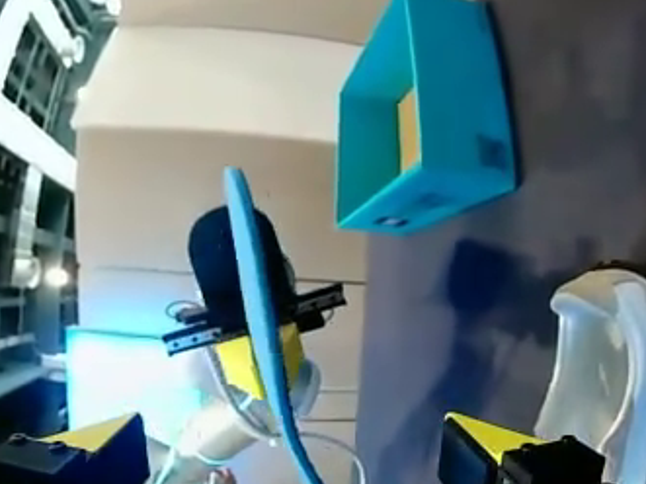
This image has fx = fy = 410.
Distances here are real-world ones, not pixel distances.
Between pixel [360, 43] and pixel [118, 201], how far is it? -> 5.2ft
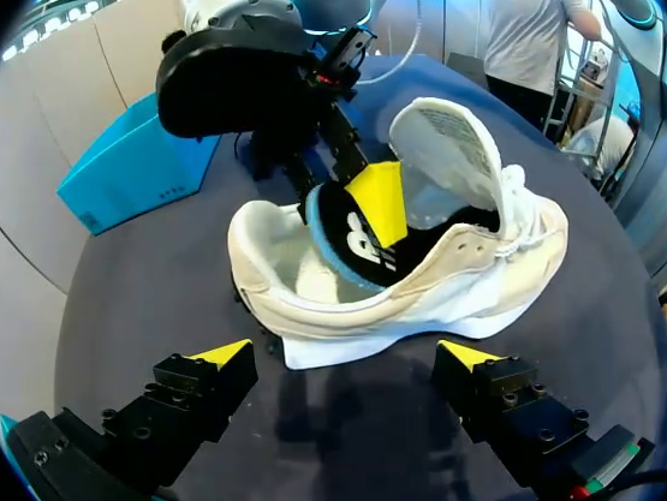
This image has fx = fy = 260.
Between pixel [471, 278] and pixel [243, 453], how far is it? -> 0.7ft
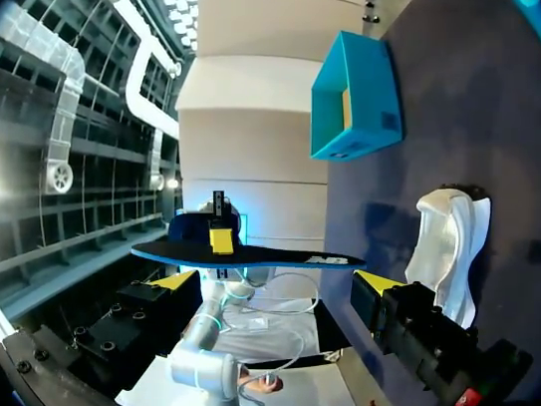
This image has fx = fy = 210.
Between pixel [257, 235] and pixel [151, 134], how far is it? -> 16.4ft
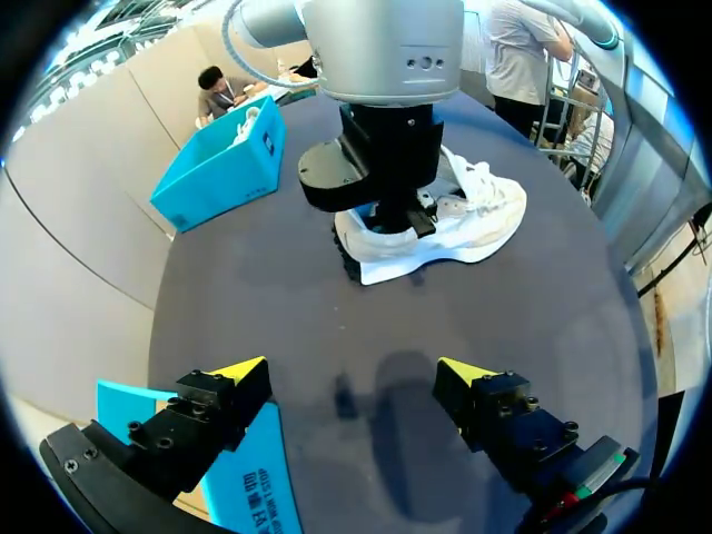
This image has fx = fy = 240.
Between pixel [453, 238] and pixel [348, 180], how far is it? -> 0.5ft
